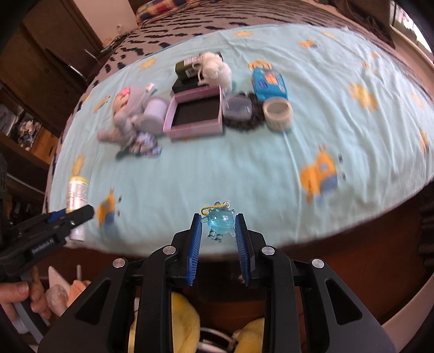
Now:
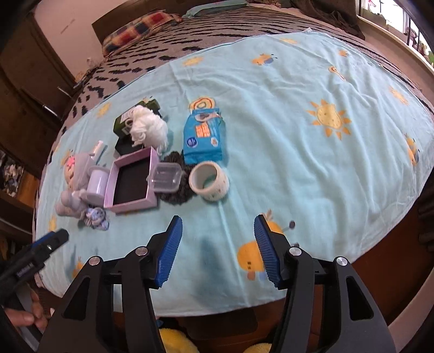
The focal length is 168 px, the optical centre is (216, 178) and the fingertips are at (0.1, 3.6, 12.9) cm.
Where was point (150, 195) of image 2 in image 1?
[220, 120]
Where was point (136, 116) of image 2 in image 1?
[208, 58]
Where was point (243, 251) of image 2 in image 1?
[305, 173]
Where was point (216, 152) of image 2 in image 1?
[283, 95]
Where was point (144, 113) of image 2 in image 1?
[216, 57]
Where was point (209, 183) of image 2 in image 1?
[281, 114]
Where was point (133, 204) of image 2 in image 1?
[199, 128]
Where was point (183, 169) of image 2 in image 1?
[254, 103]
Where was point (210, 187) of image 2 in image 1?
[283, 117]
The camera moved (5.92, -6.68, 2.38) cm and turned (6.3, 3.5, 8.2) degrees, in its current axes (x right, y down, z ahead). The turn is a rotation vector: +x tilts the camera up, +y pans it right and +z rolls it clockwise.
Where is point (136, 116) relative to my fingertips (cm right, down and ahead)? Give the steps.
In image 1: (208, 58)
Lens distortion: too large to triangulate
Depth by eye ≈ 19.7 cm
Right of the camera ≈ -10.8 cm
Down from the camera ≈ -8.4 cm
From the fingertips = (right, down, depth) - fingertips = (-10.8, -8.4, 19.7) - (0.1, 3.6, 12.9) = (-10.9, -12.0, 6.8) cm
Would closing now pinch that exact spot? no
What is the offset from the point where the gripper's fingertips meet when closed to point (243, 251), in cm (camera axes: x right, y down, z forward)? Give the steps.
In image 1: (305, 173)
Lens distortion: too large to triangulate
Depth by eye ≈ 14.2 cm
Right of the camera ≈ 2.5 cm
Down from the camera ≈ 6.6 cm
From the fingertips = (right, down, depth) - fingertips = (2.5, 6.6, 14.2) - (0.1, 3.6, 12.9) = (2.4, 3.0, 1.3) cm
Would closing now pinch that exact spot? no
